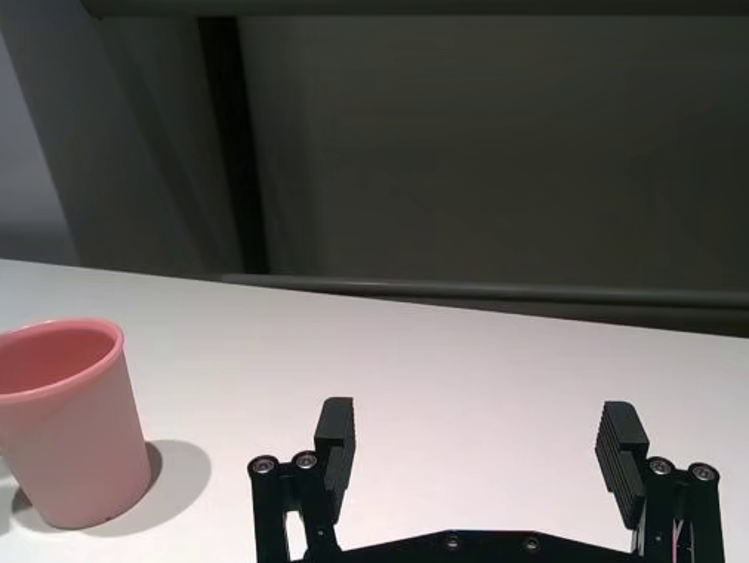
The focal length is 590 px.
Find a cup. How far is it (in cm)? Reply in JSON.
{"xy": [59, 417], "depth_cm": 24.3}
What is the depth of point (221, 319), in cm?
45.9
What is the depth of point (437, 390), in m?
0.377
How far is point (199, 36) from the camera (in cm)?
85.2
